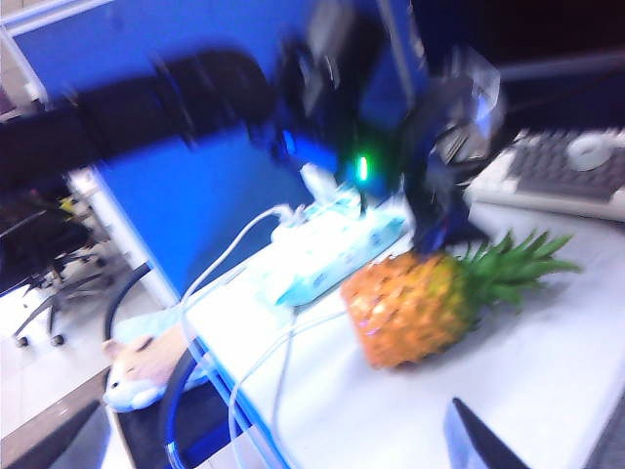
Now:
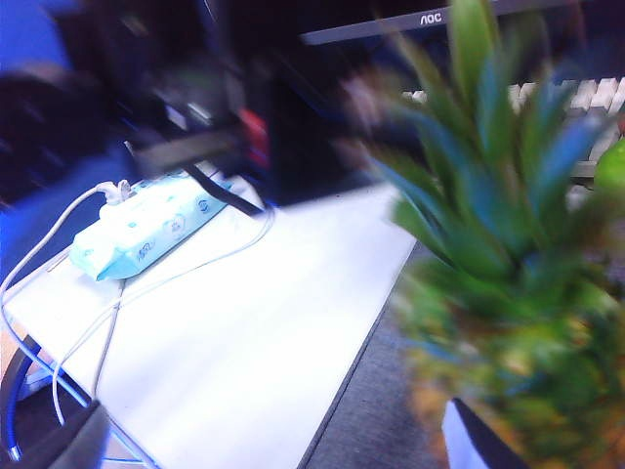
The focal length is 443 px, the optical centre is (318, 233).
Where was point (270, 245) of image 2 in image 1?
hidden
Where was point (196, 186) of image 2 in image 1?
[369, 217]
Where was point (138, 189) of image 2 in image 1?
[310, 214]
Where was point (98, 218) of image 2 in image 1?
[271, 240]
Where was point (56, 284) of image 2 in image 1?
[232, 299]
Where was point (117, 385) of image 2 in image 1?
[296, 423]
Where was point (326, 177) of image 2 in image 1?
moved
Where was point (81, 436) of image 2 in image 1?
on the gripper
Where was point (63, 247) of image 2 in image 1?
[239, 262]
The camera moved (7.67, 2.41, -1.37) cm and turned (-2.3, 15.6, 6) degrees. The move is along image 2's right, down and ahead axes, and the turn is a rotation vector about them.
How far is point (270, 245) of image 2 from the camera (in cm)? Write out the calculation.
Match in image 1: hidden, so can't triangulate
Depth by eye ~ 55.7 cm
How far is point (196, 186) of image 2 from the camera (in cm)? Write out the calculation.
Match in image 1: (369, 217)
Lens distortion: small
Without the rotation = (369, 217) rotated by (2.3, -15.6, -6) degrees = (245, 200)
Disparity in x = 245 - 196 = 49 px
Pixels from centre = 245 - 318 = -73 px
Depth = (focal length * move right - pixels from centre * move ahead) / disparity = (443 * 7.67 - (-73) * (-1.37)) / 49 = (3397.81 - 100.01) / 49 = 3297.8 / 49 = 67.3 cm
